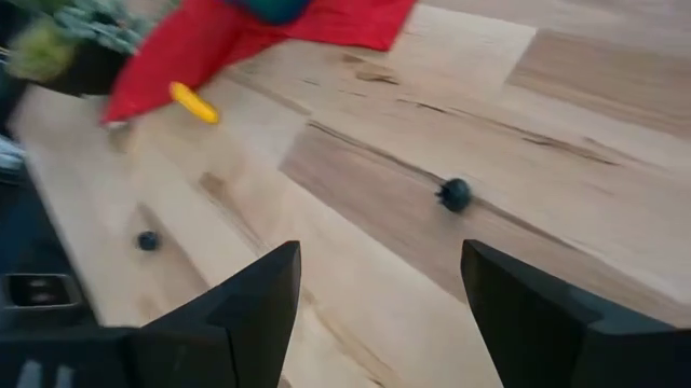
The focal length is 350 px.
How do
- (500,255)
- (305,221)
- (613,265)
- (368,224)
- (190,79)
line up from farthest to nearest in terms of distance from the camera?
(190,79), (305,221), (368,224), (613,265), (500,255)

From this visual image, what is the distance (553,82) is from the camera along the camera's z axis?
0.16m

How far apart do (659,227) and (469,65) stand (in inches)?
4.29

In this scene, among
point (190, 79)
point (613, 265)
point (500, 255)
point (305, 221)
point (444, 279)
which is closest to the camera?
point (500, 255)

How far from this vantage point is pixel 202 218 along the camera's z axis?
0.25m

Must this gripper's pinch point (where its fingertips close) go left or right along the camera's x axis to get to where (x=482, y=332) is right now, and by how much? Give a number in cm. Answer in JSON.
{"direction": "right", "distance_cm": 2.4}

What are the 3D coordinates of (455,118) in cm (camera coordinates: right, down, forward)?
(5.1, -3.9, 17.6)

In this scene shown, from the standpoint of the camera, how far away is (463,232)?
159 millimetres

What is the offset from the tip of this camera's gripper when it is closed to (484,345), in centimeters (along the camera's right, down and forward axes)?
(4.3, 4.3, 3.4)

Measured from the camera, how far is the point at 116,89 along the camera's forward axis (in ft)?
1.10

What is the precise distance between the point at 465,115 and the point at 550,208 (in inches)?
2.34

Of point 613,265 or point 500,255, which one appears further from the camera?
point 613,265

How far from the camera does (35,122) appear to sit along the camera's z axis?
18.57 inches

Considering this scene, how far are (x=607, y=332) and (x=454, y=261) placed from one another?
0.10 metres

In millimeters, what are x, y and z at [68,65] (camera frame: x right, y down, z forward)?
(-261, -119, 318)

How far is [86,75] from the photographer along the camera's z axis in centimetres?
33.3

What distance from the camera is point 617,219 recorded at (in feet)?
0.44

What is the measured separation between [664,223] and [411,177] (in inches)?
3.95

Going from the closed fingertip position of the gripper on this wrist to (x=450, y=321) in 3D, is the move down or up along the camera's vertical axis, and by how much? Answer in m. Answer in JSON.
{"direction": "down", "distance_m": 0.036}

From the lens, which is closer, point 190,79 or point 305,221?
point 305,221

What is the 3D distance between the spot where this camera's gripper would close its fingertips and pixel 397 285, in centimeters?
6.3

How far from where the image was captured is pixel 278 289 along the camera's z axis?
0.267 ft

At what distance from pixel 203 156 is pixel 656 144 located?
0.877ft

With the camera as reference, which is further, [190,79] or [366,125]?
[190,79]

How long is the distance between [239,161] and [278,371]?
0.18m

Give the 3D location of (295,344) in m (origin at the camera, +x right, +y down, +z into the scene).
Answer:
(-0.030, 0.079, 0.185)

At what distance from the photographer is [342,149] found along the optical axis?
204 millimetres
